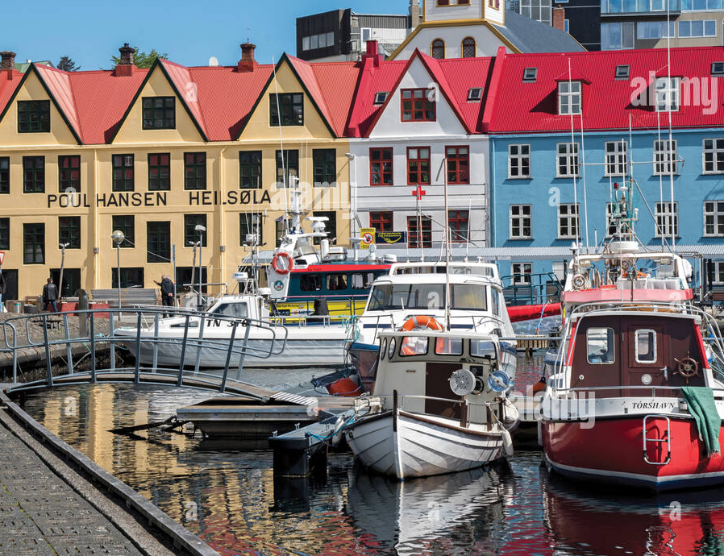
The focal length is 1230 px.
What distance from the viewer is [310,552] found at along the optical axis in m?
14.5

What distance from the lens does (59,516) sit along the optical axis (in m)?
12.3

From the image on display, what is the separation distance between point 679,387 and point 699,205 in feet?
113

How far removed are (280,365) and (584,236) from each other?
65.1 ft

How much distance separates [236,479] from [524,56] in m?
39.5

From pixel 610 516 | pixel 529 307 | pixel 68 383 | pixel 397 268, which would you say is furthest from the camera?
pixel 529 307

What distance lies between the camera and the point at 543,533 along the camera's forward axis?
51.3 feet

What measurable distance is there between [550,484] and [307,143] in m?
34.7

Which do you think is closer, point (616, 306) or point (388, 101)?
point (616, 306)

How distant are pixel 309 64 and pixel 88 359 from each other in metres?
23.1

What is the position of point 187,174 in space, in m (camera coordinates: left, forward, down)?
(7.57, 52.78, -4.49)

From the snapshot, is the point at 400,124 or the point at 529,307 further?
the point at 400,124

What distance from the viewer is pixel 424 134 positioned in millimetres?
51341

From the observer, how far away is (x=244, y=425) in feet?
73.2

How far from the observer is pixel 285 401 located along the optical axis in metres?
23.1

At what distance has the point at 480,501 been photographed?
17843 mm

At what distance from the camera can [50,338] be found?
36618mm

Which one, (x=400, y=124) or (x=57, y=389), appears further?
(x=400, y=124)

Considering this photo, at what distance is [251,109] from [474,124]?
9.65 meters

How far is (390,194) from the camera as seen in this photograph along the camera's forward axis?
5128cm

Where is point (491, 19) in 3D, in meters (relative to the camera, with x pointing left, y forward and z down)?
(-7.50, 70.94, -14.98)

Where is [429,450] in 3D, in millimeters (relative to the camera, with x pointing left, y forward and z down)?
(-1036, 19081, 2667)

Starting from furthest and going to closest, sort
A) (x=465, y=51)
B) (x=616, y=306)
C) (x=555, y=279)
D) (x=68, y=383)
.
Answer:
(x=465, y=51) > (x=555, y=279) > (x=68, y=383) > (x=616, y=306)
